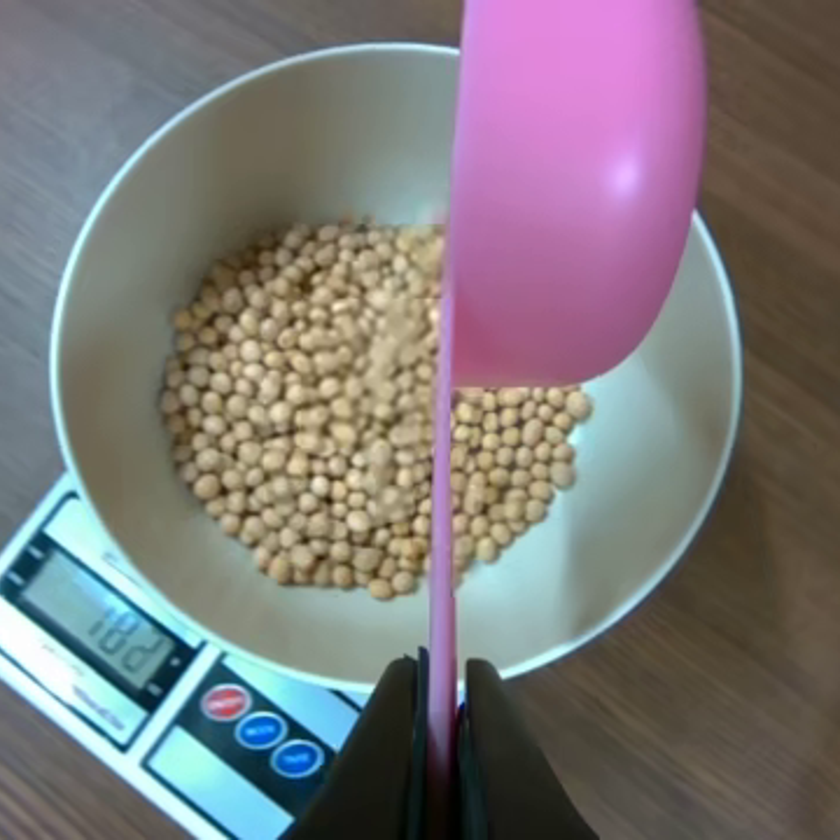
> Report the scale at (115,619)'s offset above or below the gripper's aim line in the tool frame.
down: 8.9 cm
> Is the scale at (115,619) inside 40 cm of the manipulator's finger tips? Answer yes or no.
yes
